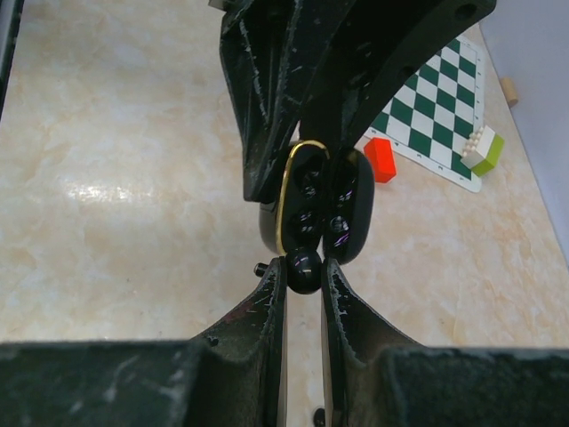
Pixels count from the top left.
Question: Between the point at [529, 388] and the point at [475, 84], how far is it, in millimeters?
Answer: Roughly 720 mm in a straight line.

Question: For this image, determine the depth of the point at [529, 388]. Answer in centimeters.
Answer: It's about 3.1 cm away.

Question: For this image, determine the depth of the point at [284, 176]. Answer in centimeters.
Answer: About 16.4 cm from the camera.

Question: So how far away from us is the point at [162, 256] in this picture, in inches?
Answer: The depth is 14.1 in.

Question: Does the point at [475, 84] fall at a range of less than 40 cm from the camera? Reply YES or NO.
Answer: NO

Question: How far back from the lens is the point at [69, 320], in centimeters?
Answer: 31.6 cm.

